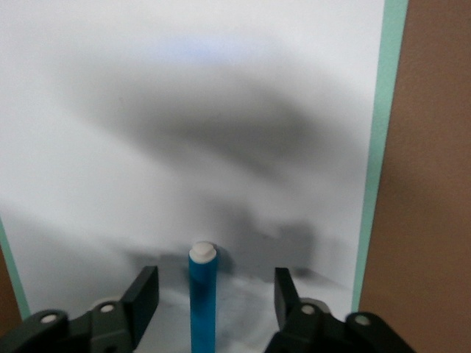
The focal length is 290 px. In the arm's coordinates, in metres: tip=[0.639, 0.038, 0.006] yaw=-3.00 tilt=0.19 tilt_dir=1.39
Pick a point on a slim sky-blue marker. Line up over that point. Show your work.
Slim sky-blue marker: pixel (202, 295)
Going straight down, the gripper lands at: (218, 281)
Error right in the image ≈ -0.009 m
Error up in the image ≈ -0.006 m
Image right, in the arm's axes = (cos(yaw), sin(yaw)) = (cos(-3.00), sin(-3.00)) = (-0.990, -0.141)
Image up, in the arm's axes = (-sin(yaw), cos(yaw)) = (0.141, -0.990)
Move = error right × image right + error up × image up = -0.009 × (-0.990, -0.141) + (-0.006) × (0.141, -0.990) = (0.008, 0.007) m
Goal = tip + move = (0.639, 0.038) + (0.008, 0.007) = (0.647, 0.045) m
Length of the move = √(0.008² + 0.007²) = 0.011 m
Lined up before moving (within 0.02 m)? 0.011 < 0.02, so yes
